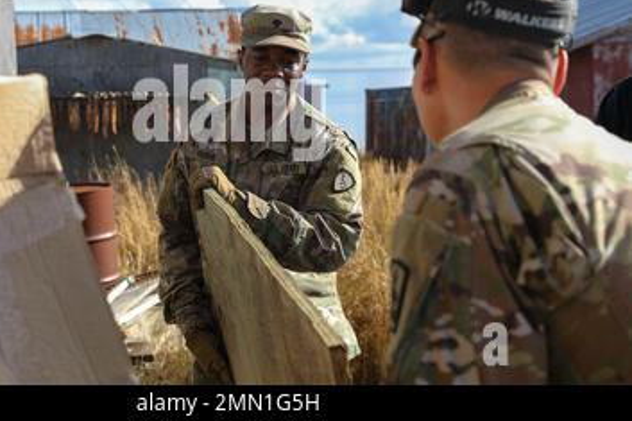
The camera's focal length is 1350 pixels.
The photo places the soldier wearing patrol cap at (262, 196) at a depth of three hundred ninety-six centimetres.
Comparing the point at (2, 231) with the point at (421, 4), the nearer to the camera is the point at (2, 231).
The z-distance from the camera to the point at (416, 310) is two hundred fifteen centimetres.
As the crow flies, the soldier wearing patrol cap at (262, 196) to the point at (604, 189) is one hundred eighty-two centimetres.
